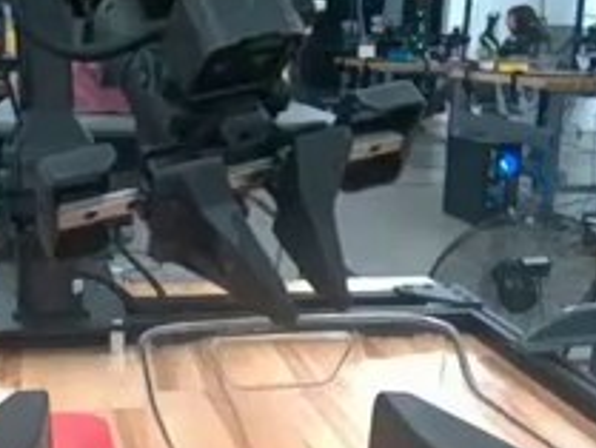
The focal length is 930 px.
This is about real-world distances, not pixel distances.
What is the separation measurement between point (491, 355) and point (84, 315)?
0.331 meters

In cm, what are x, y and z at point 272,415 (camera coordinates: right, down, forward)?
(-1.9, 13.0, 62.9)

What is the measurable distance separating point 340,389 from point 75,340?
0.699 ft

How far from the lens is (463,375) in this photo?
0.729 m

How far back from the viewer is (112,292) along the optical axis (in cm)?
78.1

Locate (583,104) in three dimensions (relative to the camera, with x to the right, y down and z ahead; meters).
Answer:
(1.414, -0.600, 5.079)

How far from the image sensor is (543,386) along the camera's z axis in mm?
714

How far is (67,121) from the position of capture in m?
0.705

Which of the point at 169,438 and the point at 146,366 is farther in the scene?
the point at 146,366

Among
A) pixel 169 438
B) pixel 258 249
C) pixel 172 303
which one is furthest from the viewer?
pixel 172 303

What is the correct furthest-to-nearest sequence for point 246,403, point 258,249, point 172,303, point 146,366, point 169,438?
point 172,303, point 146,366, point 246,403, point 169,438, point 258,249

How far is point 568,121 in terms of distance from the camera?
5.079m

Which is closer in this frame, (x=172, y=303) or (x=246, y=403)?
(x=246, y=403)

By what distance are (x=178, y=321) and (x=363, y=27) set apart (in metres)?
4.881

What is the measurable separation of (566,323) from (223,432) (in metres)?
0.298

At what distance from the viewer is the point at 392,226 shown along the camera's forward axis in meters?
4.755

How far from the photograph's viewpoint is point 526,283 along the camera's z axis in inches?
116.20

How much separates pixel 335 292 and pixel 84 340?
39.1 cm

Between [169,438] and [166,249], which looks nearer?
[166,249]

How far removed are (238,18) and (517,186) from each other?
15.053 feet

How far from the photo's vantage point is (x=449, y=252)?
2981 mm

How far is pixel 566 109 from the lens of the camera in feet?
16.489

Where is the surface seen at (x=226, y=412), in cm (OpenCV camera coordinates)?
(-5.0, 12.9, 62.9)
